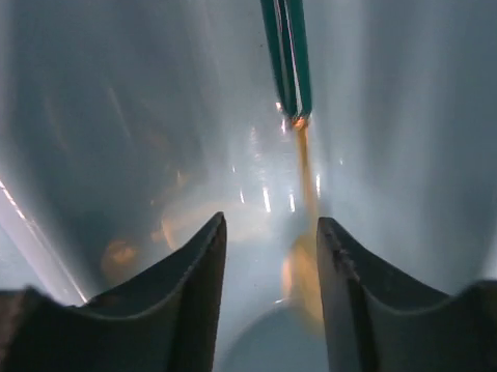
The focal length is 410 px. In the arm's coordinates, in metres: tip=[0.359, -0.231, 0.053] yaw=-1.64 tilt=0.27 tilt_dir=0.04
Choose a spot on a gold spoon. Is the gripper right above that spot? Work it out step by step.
Gold spoon: pixel (304, 164)
Where the gripper would land: (277, 174)
Gap right in the picture ≈ 0.011 m
Gap up in the picture ≈ 0.006 m
Picture right, in the arm's axes = (cos(yaw), sin(yaw)) = (cos(-1.64), sin(-1.64)) = (-0.069, -0.998)
Picture up, in the arm's axes = (-sin(yaw), cos(yaw)) = (0.998, -0.069)
Move = gap right * picture right + gap up * picture up = 0.011 * (-0.069, -0.998) + 0.006 * (0.998, -0.069) = (0.005, -0.011) m
New position = tip + move = (0.359, -0.231) + (0.005, -0.011) = (0.364, -0.242) m
Length of the move = sqrt(0.005^2 + (-0.011)^2) = 0.012 m
Lined up (within 0.02 m)? 0.012 < 0.02, so yes
